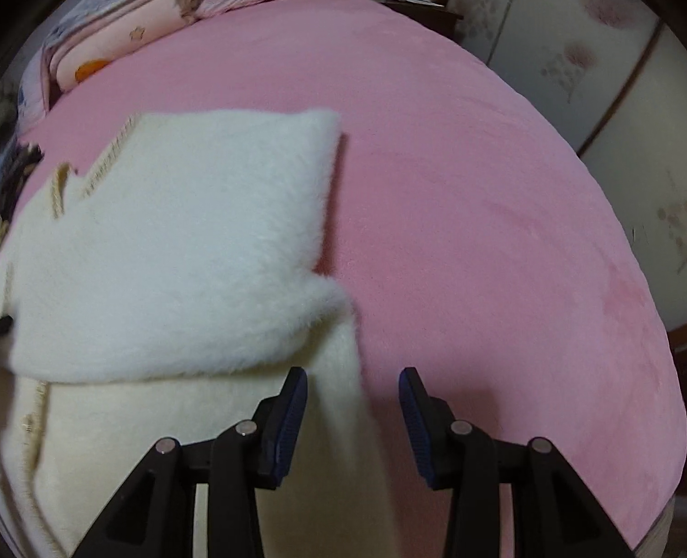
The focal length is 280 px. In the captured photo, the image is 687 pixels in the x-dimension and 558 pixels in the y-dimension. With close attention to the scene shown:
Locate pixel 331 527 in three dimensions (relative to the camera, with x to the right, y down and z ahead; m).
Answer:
(-0.007, 0.116, 0.093)

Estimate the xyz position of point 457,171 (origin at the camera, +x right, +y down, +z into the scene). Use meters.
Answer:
(0.089, -0.087, 0.197)

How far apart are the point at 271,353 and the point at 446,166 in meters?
0.18

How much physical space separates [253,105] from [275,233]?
0.20m

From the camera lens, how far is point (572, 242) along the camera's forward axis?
170mm

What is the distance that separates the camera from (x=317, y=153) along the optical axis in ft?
0.59

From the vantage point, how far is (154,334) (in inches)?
4.88

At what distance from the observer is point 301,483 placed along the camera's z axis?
10.4 cm

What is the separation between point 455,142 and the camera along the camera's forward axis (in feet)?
0.71

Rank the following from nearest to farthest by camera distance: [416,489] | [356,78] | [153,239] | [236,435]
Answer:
[236,435] → [416,489] → [153,239] → [356,78]

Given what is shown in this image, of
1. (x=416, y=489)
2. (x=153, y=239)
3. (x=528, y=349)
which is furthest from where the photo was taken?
(x=153, y=239)

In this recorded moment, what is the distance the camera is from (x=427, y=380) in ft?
0.42

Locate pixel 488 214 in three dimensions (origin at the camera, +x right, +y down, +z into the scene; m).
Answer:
(0.103, -0.048, 0.178)

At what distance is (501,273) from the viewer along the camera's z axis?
0.16 meters

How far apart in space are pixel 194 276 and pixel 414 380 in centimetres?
12.6

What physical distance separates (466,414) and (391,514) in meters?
0.06

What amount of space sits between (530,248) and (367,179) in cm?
12.6

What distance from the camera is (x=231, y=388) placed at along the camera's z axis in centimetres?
12.2

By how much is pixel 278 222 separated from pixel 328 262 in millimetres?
37

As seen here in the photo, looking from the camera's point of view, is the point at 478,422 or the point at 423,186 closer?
the point at 478,422

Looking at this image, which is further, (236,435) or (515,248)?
(515,248)

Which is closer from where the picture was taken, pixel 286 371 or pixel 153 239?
pixel 286 371

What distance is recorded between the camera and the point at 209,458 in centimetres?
6.3
